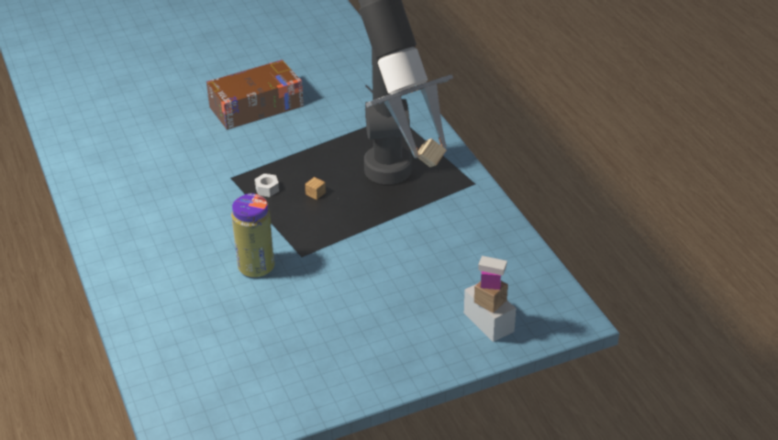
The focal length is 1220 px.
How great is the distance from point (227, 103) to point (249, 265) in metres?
0.447

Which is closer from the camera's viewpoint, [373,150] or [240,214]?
[240,214]

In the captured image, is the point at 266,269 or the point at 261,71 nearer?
the point at 266,269

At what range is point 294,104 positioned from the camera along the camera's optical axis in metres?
2.453

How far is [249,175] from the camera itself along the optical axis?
2295 mm

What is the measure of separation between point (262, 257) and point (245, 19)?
2.847 ft

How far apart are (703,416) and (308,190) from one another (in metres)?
1.363

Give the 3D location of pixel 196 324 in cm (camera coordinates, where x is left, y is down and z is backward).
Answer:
(31.2, 17.1, -198.9)

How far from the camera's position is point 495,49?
14.471 ft

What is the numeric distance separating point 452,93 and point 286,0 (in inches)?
57.83

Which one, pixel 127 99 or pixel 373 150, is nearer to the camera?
pixel 373 150

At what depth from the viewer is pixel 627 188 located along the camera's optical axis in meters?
3.780

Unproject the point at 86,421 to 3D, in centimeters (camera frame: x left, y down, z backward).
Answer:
(76.0, 50.6, -307.6)

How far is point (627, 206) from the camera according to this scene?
146.10 inches

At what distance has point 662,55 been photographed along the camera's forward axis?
4.369m

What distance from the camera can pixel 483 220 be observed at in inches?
86.06

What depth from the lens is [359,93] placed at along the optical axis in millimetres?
2503

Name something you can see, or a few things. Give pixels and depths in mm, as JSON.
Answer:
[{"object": "block", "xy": [492, 265], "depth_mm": 1894}, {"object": "nut", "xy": [267, 185], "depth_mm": 2238}]
